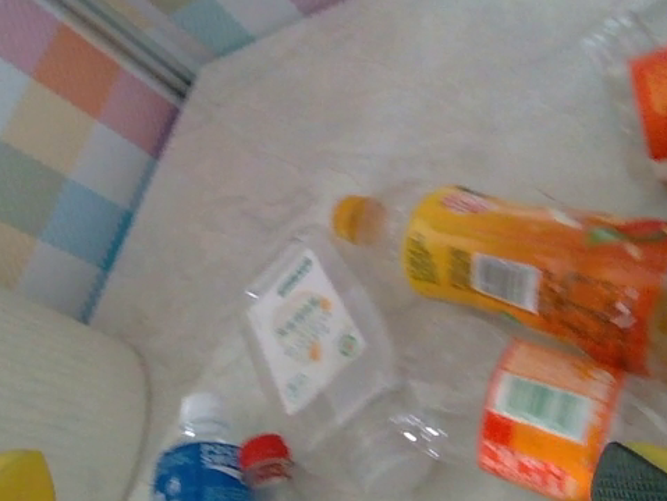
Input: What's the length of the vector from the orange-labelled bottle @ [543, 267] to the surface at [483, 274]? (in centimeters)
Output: They're about 3.0 centimeters apart.
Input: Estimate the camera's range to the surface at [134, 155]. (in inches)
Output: The depth is 29.3 inches.
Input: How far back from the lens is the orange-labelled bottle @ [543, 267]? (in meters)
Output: The camera is 0.226 meters from the orange-labelled bottle @ [543, 267].
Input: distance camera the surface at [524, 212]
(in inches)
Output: Roughly 9.8 inches from the viewpoint.
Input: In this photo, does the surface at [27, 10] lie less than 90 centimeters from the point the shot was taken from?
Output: Yes.
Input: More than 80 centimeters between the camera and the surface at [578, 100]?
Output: No.
